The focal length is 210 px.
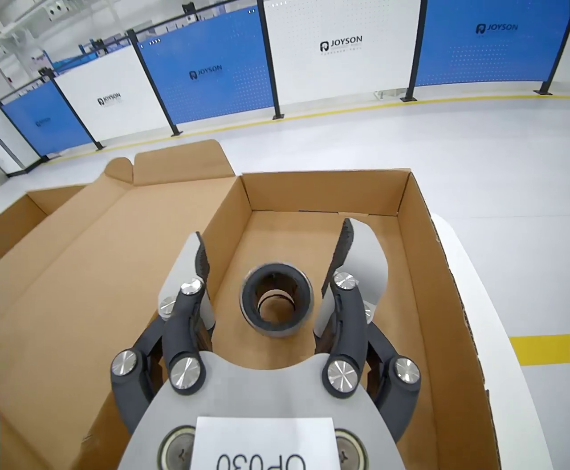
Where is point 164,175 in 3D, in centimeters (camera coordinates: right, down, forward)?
(-16.7, -8.2, 32.5)

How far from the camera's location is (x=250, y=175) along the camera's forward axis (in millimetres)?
276

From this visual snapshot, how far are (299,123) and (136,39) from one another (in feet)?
5.798

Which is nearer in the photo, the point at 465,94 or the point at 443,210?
the point at 443,210

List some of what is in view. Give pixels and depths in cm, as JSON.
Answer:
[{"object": "dark bushing", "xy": [277, 305], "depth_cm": 21.3}]

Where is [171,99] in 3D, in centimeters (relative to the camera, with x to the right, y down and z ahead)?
(-109.6, -139.9, 224.3)

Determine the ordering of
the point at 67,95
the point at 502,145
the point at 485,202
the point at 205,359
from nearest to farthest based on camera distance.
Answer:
the point at 205,359, the point at 485,202, the point at 502,145, the point at 67,95

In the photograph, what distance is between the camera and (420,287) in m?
0.178

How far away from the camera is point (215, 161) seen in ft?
0.940

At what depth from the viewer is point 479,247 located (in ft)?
2.707

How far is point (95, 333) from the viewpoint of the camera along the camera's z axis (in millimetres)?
162

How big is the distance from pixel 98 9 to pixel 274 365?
16.587ft

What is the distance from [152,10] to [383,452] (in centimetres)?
464.2

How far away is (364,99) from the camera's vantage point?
1873mm

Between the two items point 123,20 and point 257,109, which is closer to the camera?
point 257,109

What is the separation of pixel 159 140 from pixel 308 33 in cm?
190.5

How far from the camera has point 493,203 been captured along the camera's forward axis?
945 mm

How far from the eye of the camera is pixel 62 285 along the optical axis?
0.213 metres
